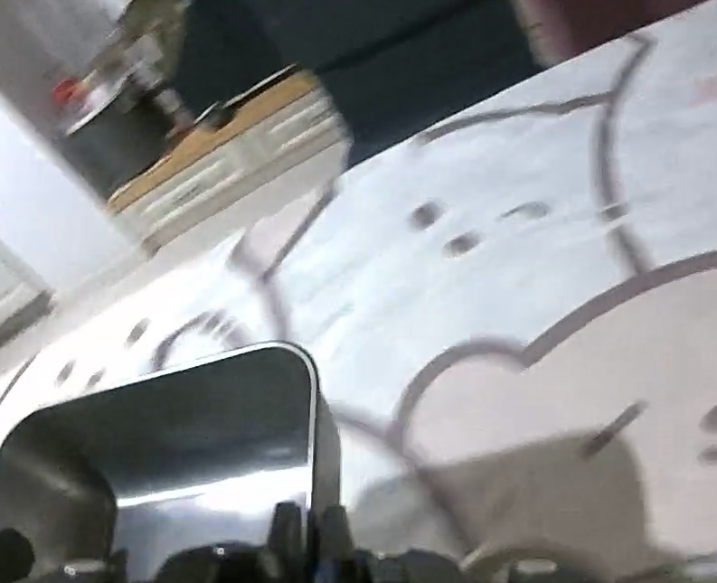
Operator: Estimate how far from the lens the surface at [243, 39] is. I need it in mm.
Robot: Roughly 1933 millimeters from the viewpoint.
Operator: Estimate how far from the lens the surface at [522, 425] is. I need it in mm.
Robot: Roughly 304 millimeters from the viewpoint.
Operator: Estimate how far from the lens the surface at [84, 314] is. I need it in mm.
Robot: Roughly 2246 millimeters from the viewpoint.
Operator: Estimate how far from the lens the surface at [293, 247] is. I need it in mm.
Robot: Roughly 488 millimeters from the viewpoint.
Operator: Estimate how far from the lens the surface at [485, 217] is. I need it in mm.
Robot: Roughly 408 millimeters from the viewpoint.
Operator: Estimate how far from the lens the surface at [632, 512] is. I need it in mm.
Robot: Roughly 249 millimeters from the viewpoint.
